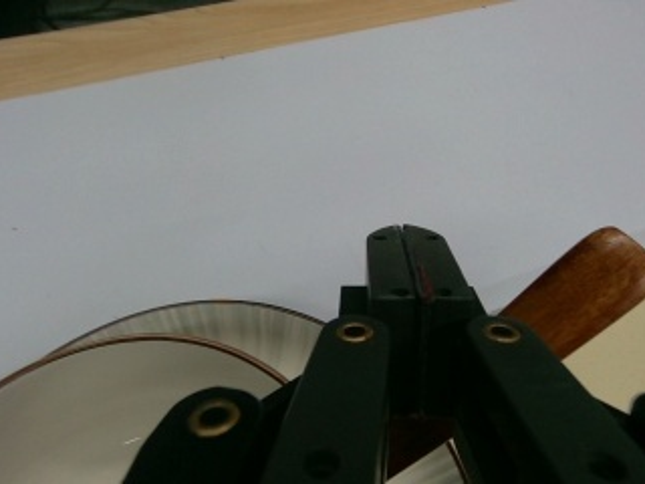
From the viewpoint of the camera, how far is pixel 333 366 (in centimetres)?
6.6

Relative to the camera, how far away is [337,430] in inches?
2.12

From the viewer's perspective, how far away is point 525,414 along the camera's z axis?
0.178 feet

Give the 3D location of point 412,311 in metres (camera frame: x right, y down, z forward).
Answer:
(0.017, 0.013, 0.080)

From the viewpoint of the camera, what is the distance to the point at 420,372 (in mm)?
82

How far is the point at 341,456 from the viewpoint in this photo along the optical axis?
5.0cm

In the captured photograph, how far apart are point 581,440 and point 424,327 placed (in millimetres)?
34

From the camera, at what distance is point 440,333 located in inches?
3.13

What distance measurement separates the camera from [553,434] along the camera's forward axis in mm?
51

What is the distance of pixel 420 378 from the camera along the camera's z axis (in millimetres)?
82

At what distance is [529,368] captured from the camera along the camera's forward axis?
2.46 inches

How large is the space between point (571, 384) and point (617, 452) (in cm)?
1.2

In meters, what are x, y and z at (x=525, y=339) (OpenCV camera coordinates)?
(0.033, 0.016, 0.069)

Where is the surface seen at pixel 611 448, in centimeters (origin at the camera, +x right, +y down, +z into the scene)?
(3.4, 2.4, 4.8)
